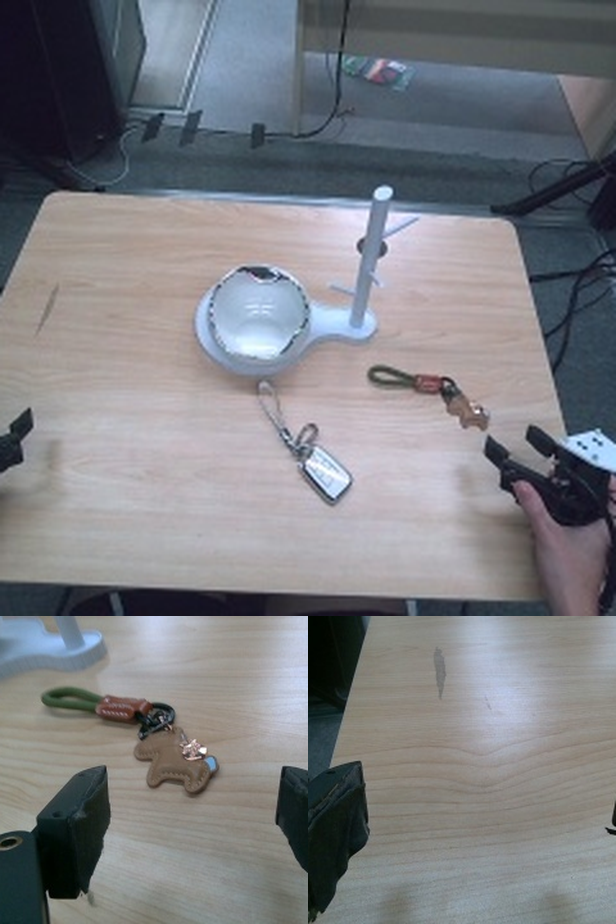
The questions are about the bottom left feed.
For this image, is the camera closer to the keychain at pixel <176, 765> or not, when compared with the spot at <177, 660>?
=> Yep.
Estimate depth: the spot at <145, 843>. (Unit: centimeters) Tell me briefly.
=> The depth of the spot at <145, 843> is 13.9cm.
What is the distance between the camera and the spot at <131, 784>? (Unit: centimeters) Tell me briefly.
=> From the lens, the spot at <131, 784> is about 16.7cm away.
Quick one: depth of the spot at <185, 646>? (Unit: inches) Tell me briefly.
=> The range from the camera to the spot at <185, 646> is 10.7in.
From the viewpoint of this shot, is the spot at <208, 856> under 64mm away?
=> Nope.
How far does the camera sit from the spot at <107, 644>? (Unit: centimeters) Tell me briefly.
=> The camera sees the spot at <107, 644> at a depth of 31.1cm.
